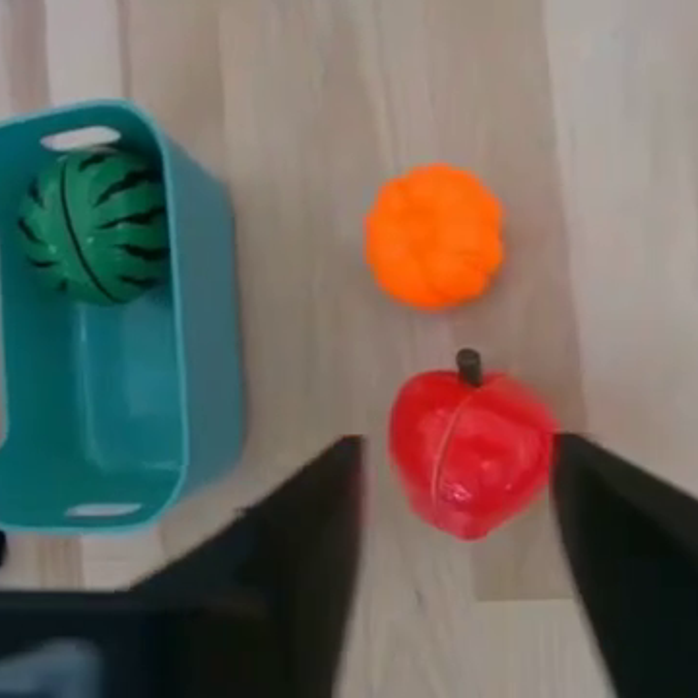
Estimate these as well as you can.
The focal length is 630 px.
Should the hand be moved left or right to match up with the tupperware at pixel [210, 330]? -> Left.
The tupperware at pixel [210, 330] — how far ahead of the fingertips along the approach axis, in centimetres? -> ~13.4 centimeters.
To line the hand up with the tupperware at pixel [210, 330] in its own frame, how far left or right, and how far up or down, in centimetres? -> Left by 8.3 centimeters, then down by 2.2 centimeters.
